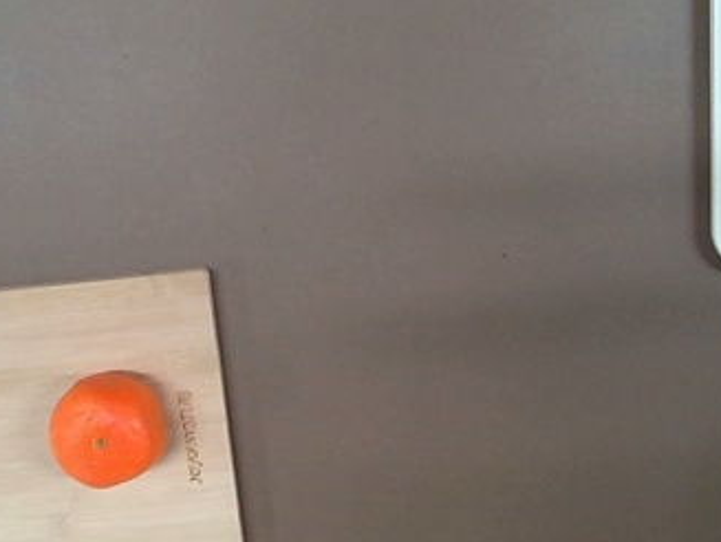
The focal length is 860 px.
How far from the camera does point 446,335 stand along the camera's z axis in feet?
2.01

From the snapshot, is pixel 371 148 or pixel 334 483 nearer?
pixel 371 148

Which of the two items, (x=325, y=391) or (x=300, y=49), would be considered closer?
(x=300, y=49)

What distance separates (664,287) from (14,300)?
0.45 m

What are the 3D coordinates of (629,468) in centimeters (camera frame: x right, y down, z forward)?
(19.7, 14.5, 64.0)

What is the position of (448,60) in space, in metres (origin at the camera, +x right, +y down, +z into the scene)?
(0.058, -0.140, 0.579)

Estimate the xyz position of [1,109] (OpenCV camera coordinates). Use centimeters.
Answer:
(-24.1, -10.9, 55.8)

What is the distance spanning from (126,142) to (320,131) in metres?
0.13

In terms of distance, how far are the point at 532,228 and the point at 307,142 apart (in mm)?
167

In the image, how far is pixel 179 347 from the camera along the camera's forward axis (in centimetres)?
58.2

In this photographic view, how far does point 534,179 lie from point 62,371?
13.85 inches

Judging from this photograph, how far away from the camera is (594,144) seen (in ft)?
1.96

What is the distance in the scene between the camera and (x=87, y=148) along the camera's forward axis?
567 mm

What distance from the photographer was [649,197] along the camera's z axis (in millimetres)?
607

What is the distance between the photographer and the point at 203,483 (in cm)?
60.2

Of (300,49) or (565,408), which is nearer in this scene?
(300,49)

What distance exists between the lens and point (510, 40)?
58.0 centimetres

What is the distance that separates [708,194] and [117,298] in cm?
41.4

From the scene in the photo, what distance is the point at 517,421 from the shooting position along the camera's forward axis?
626 millimetres

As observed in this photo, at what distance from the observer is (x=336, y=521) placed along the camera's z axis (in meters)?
0.63

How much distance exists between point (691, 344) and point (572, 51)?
225 mm
